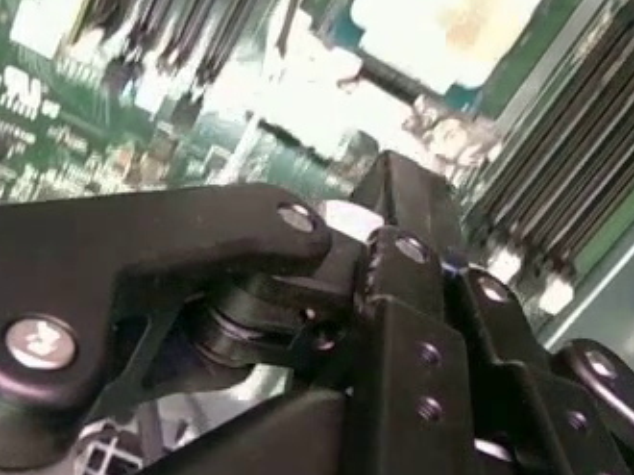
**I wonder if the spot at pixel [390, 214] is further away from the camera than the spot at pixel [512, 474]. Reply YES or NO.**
YES

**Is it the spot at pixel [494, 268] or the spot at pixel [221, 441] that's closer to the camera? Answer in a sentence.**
Weighing the spot at pixel [494, 268] against the spot at pixel [221, 441] for camera distance, the nearer is the spot at pixel [221, 441].

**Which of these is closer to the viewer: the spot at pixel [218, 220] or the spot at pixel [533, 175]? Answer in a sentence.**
Comparing the spot at pixel [218, 220] and the spot at pixel [533, 175], the smaller distance from the camera belongs to the spot at pixel [218, 220].

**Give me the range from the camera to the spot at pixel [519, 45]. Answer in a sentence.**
The distance between the lens and the spot at pixel [519, 45] is 21.3 centimetres.

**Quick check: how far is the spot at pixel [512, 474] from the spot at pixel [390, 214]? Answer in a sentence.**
A straight line from the spot at pixel [512, 474] to the spot at pixel [390, 214] would be 6.1 centimetres long.

